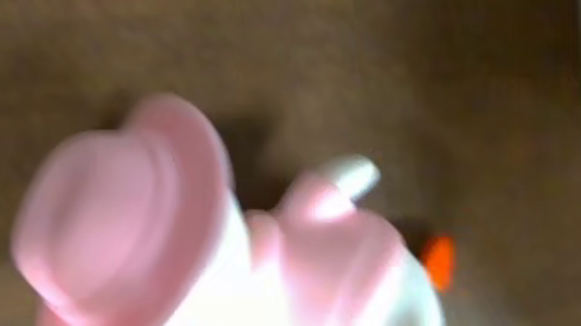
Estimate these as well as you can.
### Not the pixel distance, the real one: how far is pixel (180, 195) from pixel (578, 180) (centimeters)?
14.6 cm

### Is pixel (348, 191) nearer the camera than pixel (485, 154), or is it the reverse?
pixel (348, 191)

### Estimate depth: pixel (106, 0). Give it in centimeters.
17.6 cm

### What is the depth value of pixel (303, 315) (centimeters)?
14.0 cm

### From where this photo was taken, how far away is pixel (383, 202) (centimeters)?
19.2 cm

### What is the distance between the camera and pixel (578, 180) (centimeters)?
20.9 cm

